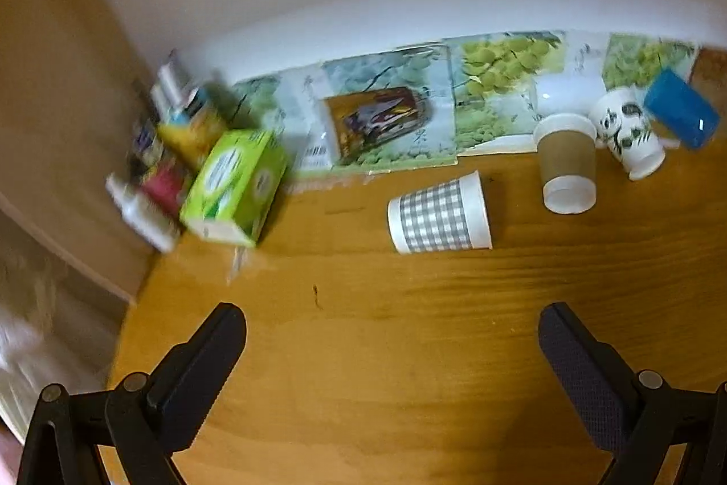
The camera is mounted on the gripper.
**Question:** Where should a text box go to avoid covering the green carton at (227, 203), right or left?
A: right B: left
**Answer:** A

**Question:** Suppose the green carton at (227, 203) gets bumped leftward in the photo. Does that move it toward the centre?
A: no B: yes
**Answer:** A

